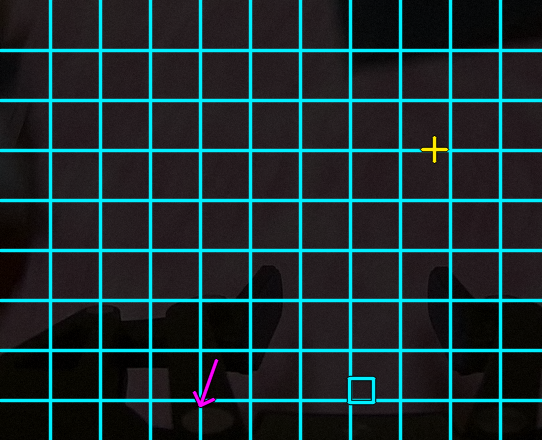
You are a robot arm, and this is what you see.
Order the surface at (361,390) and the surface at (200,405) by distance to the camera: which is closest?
the surface at (200,405)
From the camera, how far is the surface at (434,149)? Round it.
24 cm
